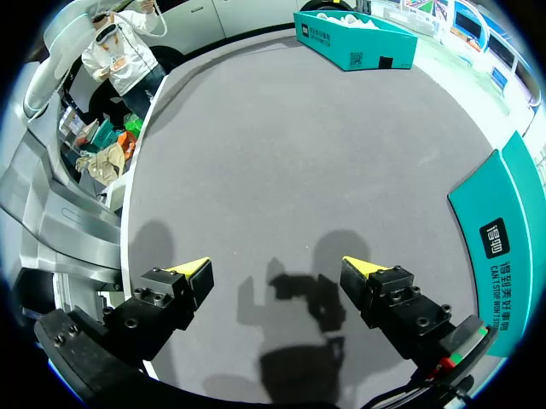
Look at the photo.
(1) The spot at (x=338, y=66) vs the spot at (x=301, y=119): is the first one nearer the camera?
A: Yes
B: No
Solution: B
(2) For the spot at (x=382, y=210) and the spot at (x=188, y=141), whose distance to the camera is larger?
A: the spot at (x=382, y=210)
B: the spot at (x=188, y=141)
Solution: B
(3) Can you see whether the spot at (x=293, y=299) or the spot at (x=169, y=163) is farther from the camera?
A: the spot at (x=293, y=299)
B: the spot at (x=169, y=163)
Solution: B
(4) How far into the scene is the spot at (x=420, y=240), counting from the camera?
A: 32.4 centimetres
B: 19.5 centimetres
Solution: B
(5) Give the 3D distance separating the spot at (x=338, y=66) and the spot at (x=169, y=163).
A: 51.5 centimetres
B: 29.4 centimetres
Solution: A
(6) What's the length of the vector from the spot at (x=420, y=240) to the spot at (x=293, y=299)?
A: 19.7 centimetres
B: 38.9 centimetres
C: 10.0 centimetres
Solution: A
